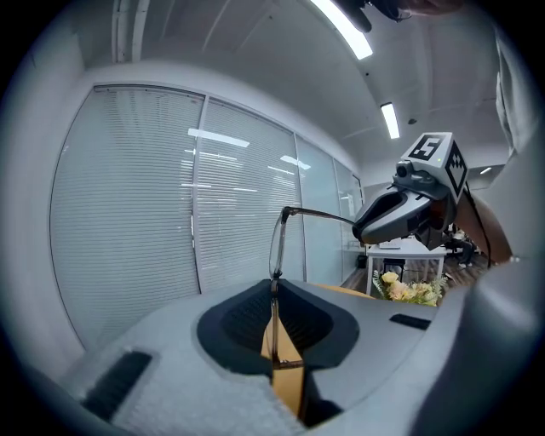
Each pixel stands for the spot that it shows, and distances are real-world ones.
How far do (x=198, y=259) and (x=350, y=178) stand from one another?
319.2cm

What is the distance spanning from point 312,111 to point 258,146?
5.398ft

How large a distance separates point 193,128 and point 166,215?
655mm

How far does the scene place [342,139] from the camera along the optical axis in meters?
2.490

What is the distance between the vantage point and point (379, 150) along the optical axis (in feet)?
9.433

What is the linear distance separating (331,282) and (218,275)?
1673mm

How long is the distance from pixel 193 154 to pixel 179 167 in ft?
0.450

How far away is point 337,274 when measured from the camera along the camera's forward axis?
1863 mm

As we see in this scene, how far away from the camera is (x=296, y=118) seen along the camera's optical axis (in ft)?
5.001

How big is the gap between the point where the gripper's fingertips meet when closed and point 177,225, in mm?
820

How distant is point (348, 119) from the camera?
2236 mm

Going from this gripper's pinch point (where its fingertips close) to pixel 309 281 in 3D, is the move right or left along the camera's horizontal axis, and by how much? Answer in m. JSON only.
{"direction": "right", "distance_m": 0.415}

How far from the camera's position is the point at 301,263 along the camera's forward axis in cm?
133.0

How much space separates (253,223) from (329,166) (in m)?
1.731

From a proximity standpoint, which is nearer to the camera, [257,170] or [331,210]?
[257,170]

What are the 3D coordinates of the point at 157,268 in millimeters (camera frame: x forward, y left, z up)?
(571, 678, -305)

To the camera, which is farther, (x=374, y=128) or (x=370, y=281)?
(x=374, y=128)

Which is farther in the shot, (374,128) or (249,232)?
(374,128)

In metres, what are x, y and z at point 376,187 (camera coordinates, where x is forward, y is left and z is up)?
(3.227, -3.116, 0.878)

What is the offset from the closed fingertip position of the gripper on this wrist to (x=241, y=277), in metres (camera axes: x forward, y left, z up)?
(0.799, 0.253, -0.408)

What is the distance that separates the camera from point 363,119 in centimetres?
214.1

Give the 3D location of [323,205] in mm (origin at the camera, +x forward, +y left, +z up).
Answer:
(1692, -678, 152)

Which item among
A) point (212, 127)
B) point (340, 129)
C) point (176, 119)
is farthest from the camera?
point (340, 129)

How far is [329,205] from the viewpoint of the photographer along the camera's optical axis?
5.917ft

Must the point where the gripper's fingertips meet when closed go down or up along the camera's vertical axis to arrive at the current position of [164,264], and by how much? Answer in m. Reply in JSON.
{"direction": "down", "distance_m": 0.230}

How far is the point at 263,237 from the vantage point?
1.065 m

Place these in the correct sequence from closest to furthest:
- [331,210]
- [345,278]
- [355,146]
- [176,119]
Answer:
[176,119] → [331,210] → [345,278] → [355,146]
